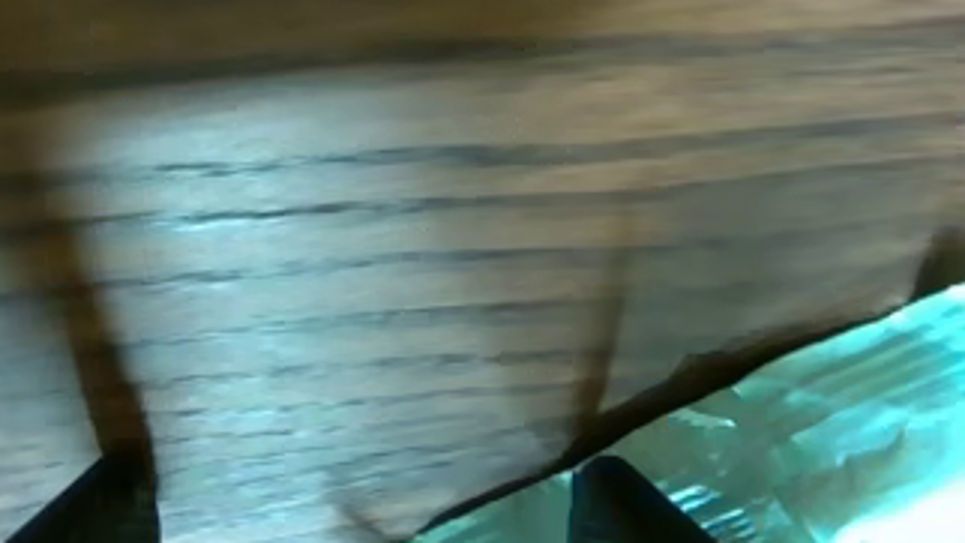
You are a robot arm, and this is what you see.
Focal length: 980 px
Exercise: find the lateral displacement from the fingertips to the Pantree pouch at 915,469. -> right by 0.051 meters
